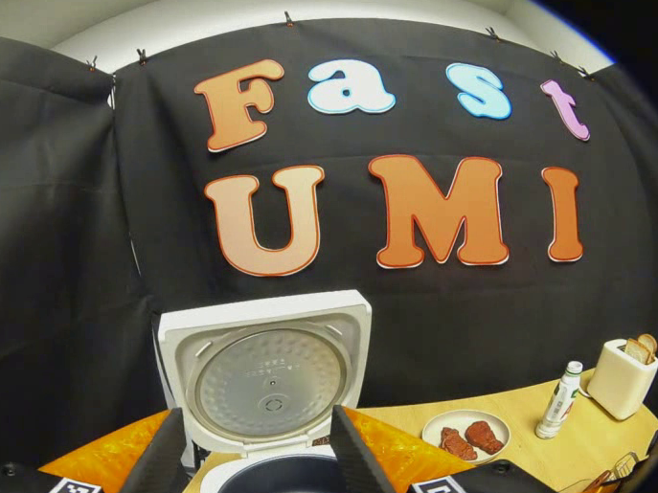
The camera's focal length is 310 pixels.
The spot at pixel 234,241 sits 0.815 m from the camera.
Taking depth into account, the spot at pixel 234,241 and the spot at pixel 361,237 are 0.346 m apart.
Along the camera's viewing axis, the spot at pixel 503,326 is 0.704 m out.
